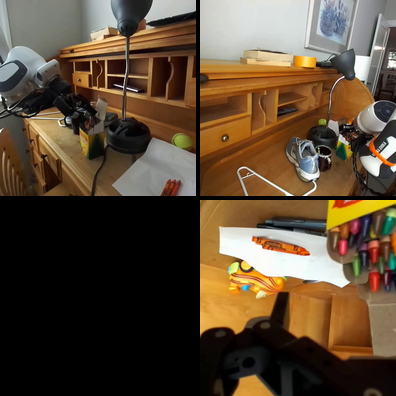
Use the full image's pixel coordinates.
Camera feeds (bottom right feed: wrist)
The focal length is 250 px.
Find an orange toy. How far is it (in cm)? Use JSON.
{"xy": [255, 281], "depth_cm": 51.0}
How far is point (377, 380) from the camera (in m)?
0.081
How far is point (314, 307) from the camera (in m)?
0.739
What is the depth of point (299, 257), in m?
0.459
